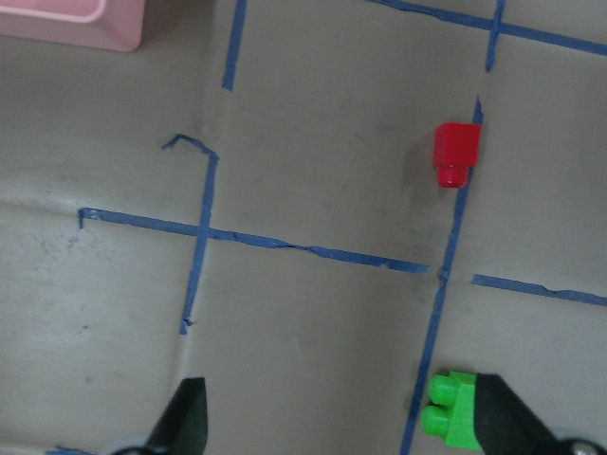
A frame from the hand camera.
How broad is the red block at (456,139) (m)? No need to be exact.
My estimate is 0.04 m.
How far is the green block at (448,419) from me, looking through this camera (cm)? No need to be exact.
42 cm.
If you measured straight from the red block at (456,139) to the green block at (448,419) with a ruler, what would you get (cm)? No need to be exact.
I get 26 cm.
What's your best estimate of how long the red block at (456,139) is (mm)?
About 56 mm, I think.
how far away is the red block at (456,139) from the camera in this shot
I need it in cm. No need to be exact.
It's 39 cm away.
